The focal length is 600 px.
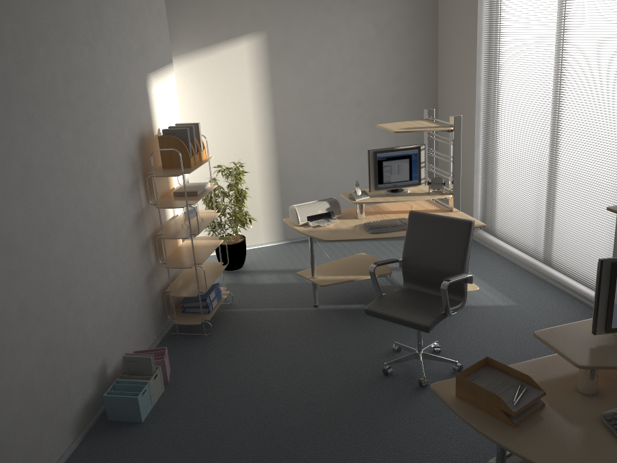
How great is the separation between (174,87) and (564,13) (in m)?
3.31

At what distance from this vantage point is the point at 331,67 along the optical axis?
6.51 m

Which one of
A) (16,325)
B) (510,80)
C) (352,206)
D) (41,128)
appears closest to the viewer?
(16,325)

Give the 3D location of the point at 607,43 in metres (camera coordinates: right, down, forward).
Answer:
(2.30, -1.44, 4.68)

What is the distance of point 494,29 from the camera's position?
584 cm

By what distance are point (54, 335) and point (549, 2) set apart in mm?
4563

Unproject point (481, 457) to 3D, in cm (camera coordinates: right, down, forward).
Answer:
(98, 128, 345)

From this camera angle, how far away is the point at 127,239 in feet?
14.6

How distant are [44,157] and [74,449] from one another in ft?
5.89

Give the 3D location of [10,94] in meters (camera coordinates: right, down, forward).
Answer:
(-1.59, -0.73, 3.18)

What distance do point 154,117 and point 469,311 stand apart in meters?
3.06

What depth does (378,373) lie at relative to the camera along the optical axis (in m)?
4.32

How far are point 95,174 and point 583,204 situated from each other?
384 centimetres

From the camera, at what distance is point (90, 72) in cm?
395

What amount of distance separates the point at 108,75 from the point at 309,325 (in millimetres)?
2498

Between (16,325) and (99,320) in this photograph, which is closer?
(16,325)

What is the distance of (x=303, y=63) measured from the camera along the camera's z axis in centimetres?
640

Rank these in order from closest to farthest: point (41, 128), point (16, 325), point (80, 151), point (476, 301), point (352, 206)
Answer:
1. point (16, 325)
2. point (41, 128)
3. point (80, 151)
4. point (476, 301)
5. point (352, 206)

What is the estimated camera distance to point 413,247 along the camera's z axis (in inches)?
171

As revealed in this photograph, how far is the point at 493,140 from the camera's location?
613 centimetres

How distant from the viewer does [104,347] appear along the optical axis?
414 cm

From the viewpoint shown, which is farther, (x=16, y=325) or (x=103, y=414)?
(x=103, y=414)

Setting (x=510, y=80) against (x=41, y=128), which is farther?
(x=510, y=80)
